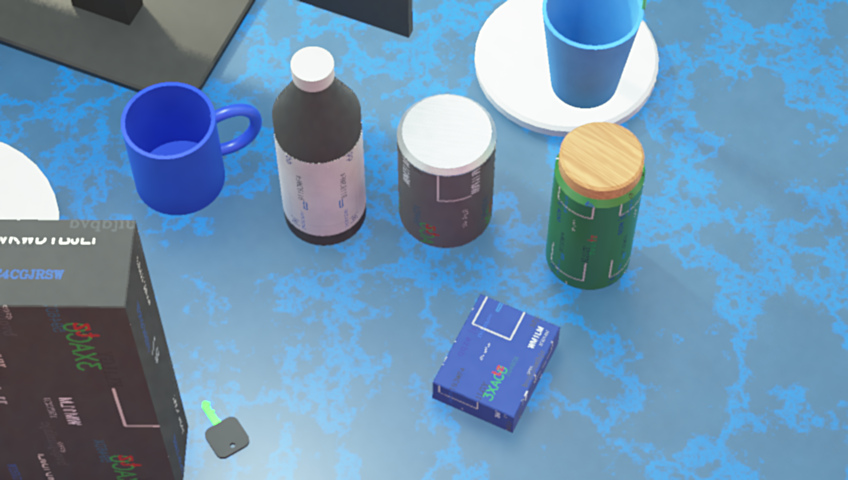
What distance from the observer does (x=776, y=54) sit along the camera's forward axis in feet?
4.939

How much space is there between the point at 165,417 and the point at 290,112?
0.779ft

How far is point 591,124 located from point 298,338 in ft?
0.907

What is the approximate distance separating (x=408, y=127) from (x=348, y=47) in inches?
7.94

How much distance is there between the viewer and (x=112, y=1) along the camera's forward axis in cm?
149.0

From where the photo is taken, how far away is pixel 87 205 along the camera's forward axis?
142.7 cm

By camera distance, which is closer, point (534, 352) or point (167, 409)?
point (167, 409)

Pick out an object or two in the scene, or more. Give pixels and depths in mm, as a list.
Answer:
- can (446, 170): 1313 mm
- mug (176, 131): 1443 mm

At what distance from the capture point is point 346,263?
4.587ft

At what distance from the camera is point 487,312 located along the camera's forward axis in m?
1.344

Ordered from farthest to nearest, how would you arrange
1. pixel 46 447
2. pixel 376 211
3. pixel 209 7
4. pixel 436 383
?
pixel 209 7, pixel 376 211, pixel 436 383, pixel 46 447

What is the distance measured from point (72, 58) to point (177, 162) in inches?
7.55

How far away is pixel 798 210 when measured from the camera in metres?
1.423

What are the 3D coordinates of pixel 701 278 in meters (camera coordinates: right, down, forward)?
(0.215, 0.030, 1.390)

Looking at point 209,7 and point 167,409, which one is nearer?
point 167,409

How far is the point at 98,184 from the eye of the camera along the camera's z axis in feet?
4.716

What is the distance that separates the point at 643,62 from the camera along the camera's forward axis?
148.4cm

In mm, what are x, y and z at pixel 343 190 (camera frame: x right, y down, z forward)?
(-60, -37, 1349)
